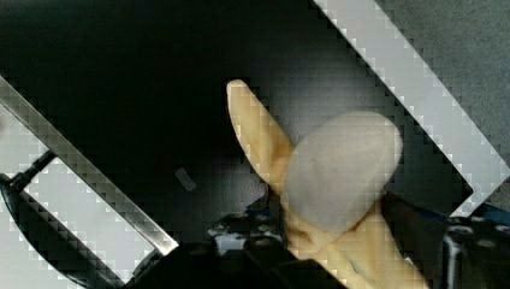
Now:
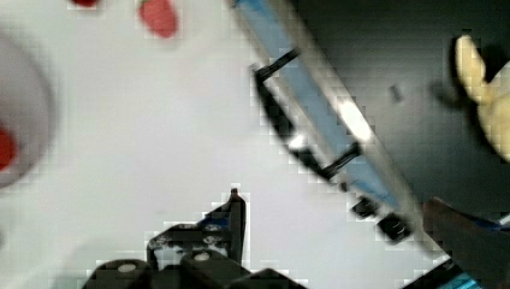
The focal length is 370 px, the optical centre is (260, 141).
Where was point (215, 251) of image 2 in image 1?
on the gripper
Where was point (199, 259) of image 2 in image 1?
on the gripper
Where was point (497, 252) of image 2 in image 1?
on the gripper
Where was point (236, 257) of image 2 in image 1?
on the gripper
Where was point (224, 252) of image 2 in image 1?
on the gripper
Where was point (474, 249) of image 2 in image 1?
on the gripper
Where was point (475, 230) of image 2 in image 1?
on the gripper
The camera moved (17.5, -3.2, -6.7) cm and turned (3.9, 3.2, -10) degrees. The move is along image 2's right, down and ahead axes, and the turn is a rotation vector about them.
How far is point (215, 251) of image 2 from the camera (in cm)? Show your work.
Match in image 1: it moves with the camera, so can't triangulate
Depth ≈ 10.7 cm
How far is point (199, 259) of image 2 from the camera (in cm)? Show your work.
Match in image 1: it moves with the camera, so can't triangulate
Depth ≈ 10.1 cm
